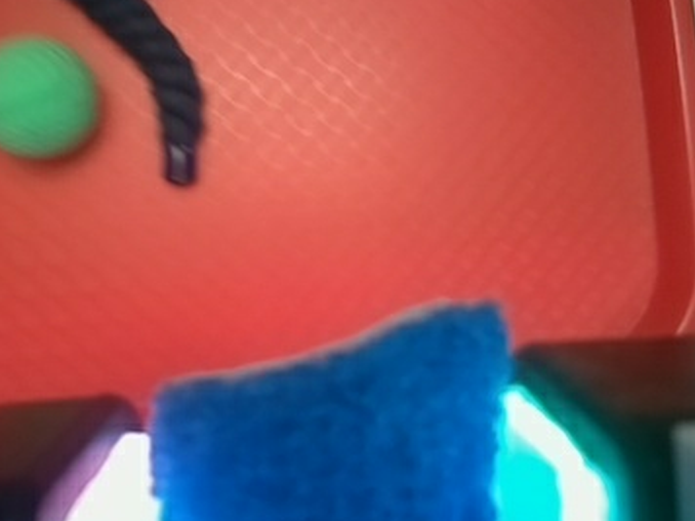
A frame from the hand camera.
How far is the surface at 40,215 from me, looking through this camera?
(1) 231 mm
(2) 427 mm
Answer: 1
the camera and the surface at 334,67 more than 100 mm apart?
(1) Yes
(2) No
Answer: 1
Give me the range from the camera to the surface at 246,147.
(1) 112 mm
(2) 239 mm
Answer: 2
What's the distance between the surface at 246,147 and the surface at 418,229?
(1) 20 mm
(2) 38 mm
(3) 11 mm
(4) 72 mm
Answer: 4
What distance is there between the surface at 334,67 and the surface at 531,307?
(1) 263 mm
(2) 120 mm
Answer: 2
